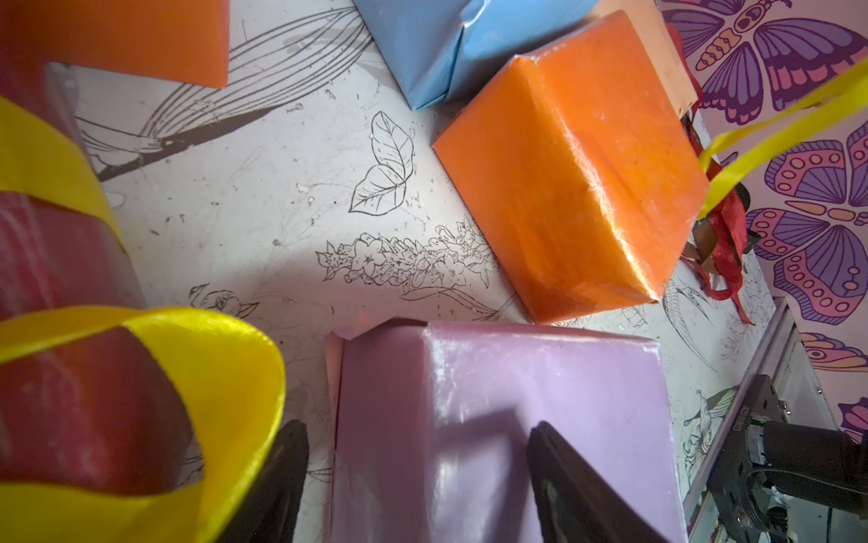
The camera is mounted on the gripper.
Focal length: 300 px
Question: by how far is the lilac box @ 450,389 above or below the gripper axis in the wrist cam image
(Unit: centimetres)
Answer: 2.1 up

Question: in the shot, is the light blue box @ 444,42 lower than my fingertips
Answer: no

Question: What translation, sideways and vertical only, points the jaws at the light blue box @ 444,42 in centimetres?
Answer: 1.3 right, 11.3 up

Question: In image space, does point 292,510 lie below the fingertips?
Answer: yes

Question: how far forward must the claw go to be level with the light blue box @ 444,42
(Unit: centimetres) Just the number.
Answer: 12.1

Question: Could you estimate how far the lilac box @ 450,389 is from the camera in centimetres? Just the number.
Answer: 8.5

